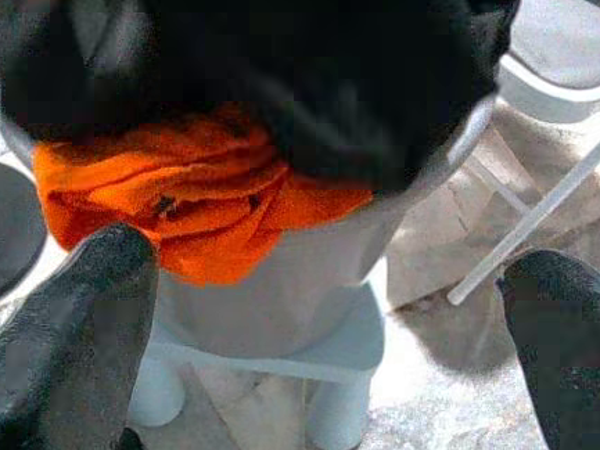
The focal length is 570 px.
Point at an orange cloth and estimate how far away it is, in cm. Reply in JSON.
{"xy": [203, 183], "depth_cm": 23.9}
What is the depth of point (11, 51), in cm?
22.4
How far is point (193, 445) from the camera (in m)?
0.79
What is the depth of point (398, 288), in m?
0.92
